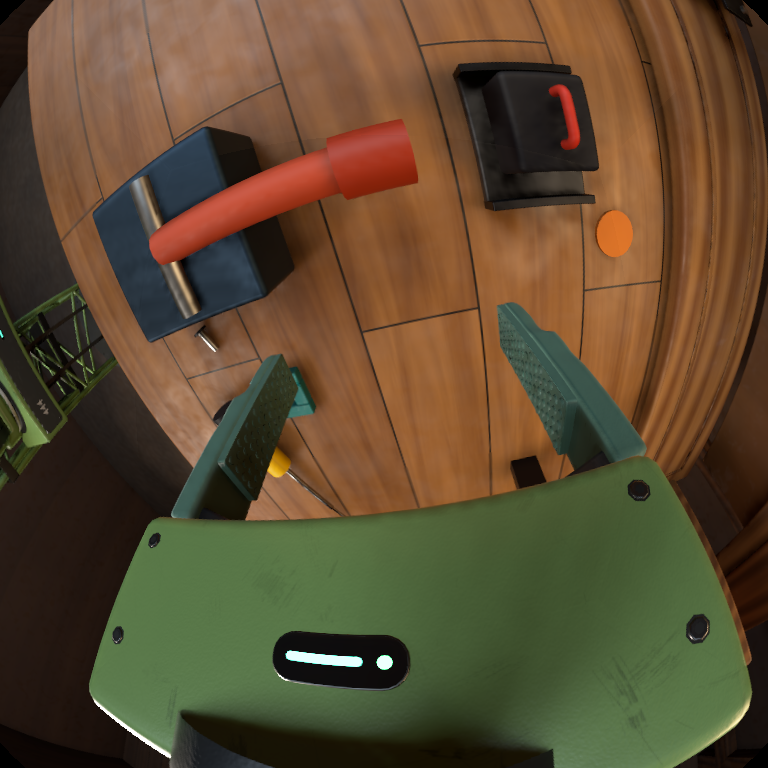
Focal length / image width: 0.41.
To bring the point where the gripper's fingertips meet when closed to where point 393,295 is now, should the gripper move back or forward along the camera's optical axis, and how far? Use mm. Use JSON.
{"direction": "forward", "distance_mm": 147}

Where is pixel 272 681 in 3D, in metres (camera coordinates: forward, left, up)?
(0.027, 0.015, -0.040)

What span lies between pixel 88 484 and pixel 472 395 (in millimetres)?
2560

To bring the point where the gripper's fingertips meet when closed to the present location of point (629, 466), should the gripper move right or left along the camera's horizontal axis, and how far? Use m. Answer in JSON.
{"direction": "right", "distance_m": 0.038}

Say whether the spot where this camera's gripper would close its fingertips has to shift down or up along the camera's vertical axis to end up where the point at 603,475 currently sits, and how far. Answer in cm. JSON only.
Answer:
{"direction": "down", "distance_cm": 3.1}

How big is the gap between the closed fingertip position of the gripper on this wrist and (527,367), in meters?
0.06

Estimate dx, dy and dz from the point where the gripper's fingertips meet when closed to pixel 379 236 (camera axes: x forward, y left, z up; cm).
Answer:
(11.5, 0.7, 11.4)

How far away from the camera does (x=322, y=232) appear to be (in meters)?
0.26

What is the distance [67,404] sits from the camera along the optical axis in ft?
1.91

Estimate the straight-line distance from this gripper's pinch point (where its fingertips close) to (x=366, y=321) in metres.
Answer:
0.17

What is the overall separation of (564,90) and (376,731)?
266 millimetres

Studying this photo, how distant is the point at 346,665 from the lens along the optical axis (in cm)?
2.8

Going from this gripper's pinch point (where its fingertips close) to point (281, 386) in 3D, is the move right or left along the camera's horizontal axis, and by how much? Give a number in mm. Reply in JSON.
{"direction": "left", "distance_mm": 50}

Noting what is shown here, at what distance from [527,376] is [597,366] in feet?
1.01

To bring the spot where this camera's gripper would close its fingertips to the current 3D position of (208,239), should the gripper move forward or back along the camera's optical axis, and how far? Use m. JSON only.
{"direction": "forward", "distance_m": 0.032}

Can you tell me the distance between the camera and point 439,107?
0.19 m

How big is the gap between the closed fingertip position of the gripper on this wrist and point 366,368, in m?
0.20

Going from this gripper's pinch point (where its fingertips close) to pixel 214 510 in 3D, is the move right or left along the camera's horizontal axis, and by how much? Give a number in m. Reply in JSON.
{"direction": "left", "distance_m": 0.055}

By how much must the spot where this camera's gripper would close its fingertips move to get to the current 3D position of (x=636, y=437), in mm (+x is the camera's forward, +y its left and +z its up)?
(-89, -56, -29)

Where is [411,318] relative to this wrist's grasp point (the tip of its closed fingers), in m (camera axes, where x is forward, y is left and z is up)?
(0.160, -0.024, 0.048)
